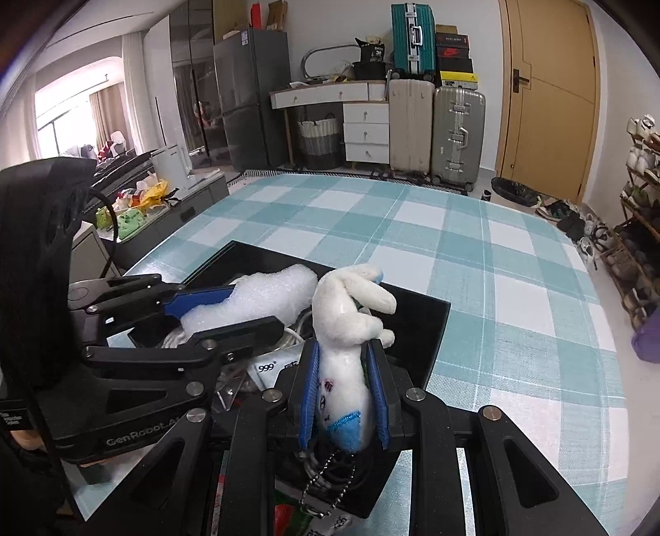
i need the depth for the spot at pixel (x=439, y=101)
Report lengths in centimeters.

~121.2 centimeters

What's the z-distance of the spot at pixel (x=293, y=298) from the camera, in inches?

~6.0 inches

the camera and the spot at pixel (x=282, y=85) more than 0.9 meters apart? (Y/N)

Y

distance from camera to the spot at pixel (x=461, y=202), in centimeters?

~40.2 centimeters

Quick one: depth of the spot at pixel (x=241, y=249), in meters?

~0.195 meters

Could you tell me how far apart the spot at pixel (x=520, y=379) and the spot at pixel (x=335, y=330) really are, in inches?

~6.7 inches

